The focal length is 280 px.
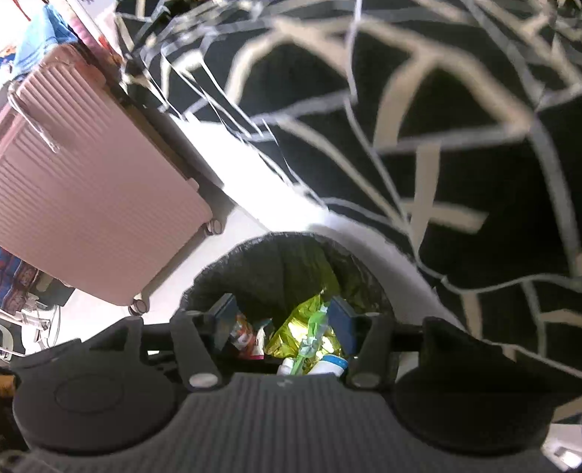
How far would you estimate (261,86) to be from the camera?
138mm

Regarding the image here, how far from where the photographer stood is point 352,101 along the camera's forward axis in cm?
9.9

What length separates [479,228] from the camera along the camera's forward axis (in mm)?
91

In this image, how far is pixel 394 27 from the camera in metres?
0.10

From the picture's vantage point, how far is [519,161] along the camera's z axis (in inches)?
2.43

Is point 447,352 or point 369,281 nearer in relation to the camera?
point 447,352

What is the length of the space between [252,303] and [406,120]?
401mm

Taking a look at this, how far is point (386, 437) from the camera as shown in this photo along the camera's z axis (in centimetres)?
3.9

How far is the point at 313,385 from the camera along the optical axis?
0.183ft

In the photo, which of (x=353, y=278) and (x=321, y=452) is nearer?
(x=321, y=452)

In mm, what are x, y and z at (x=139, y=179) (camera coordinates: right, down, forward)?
(-392, -147, 635)

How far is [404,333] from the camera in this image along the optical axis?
3.13 inches

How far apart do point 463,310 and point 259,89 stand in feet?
0.59

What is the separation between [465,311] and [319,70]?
15.8 centimetres

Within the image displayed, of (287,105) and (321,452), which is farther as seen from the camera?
(287,105)

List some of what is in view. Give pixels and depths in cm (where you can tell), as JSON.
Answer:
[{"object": "green plastic wrapper", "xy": [310, 332], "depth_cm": 42.5}, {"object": "black liner", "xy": [281, 253], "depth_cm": 40.1}, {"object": "pink ribbed suitcase", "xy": [87, 182], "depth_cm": 53.0}, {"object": "blue band", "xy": [331, 363]}]

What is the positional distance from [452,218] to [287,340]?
390 mm

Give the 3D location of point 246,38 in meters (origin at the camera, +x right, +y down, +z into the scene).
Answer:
(-0.026, -0.118, 0.133)
